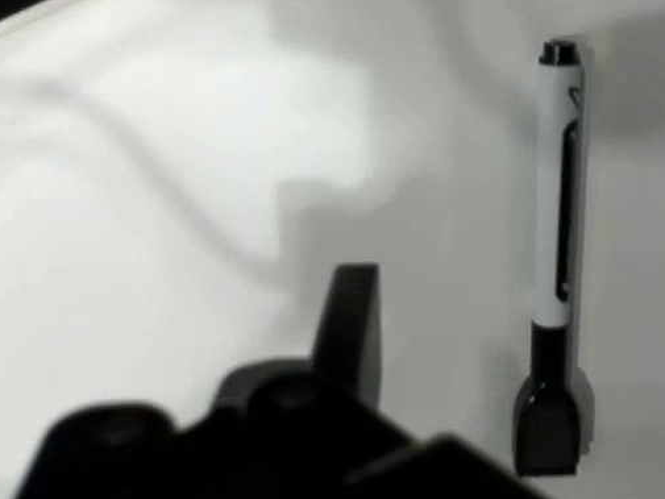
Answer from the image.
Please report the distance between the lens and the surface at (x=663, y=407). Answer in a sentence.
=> Seen from the camera, the surface at (x=663, y=407) lies at a depth of 274 mm.
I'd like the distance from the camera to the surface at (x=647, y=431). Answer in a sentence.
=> Seen from the camera, the surface at (x=647, y=431) lies at a depth of 277 mm.
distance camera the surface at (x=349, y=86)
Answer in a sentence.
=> The z-distance from the camera to the surface at (x=349, y=86) is 242 mm.
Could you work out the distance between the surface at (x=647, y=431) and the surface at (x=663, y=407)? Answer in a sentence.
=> In the real scene, the surface at (x=647, y=431) and the surface at (x=663, y=407) are separated by 9 mm, point to point.
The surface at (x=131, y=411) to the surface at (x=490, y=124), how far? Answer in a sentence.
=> The surface at (x=131, y=411) and the surface at (x=490, y=124) sit about 153 mm from each other.
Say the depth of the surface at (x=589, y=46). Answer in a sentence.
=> From the lens, the surface at (x=589, y=46) is about 235 mm away.
